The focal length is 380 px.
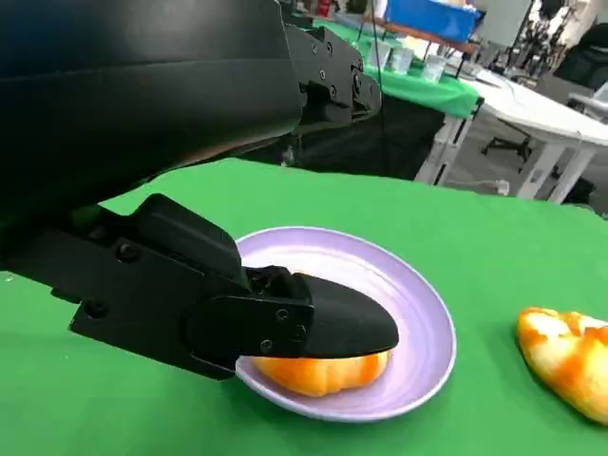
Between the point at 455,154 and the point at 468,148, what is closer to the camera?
the point at 455,154

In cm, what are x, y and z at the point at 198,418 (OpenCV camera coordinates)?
(-6.5, 11.1, 21.6)

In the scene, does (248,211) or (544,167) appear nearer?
(248,211)

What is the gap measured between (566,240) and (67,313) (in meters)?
0.591

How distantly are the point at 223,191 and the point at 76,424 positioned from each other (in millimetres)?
280

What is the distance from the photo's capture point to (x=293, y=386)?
23.2 centimetres

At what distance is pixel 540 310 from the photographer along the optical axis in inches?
13.00

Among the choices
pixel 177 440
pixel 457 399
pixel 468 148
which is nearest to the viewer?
pixel 177 440

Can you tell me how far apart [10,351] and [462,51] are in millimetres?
1118

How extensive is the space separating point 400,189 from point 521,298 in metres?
0.223

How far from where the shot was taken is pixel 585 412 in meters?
0.273

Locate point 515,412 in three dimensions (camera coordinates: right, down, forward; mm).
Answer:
(148, 132, 265)

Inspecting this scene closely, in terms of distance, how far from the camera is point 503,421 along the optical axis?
0.258 meters

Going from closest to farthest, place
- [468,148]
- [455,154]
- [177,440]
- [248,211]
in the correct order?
[177,440], [248,211], [455,154], [468,148]

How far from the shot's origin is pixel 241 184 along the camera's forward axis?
457mm

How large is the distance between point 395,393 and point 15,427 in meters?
0.219

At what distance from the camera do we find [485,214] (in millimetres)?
534

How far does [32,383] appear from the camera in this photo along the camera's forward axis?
0.213 m

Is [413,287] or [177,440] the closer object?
[177,440]

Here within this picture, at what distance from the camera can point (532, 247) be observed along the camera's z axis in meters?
0.481

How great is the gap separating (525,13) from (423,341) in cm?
120.0

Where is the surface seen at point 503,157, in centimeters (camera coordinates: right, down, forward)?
(157.1, -58.8, 301.6)

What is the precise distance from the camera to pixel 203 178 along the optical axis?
0.451m
